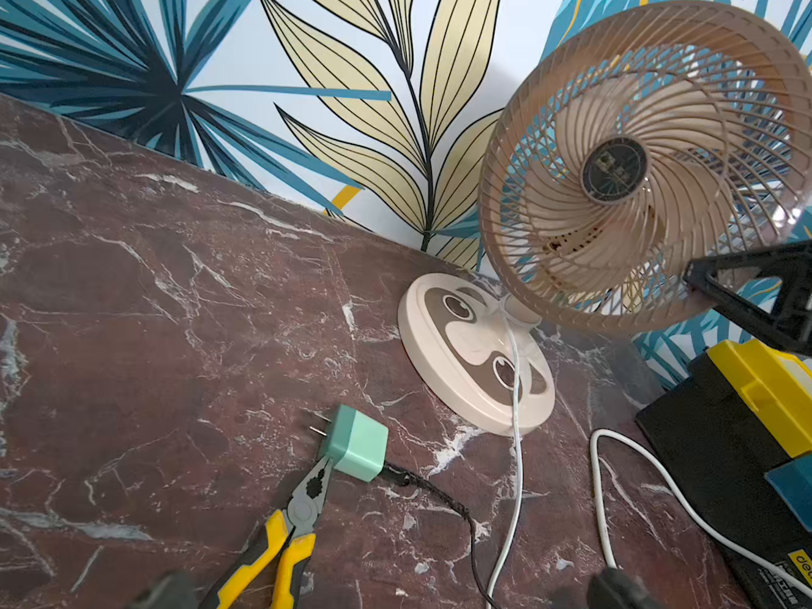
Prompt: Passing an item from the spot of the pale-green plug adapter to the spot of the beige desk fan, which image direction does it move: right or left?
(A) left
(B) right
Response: B

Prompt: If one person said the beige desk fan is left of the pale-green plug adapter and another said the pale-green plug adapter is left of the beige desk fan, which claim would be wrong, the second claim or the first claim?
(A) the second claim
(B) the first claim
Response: B

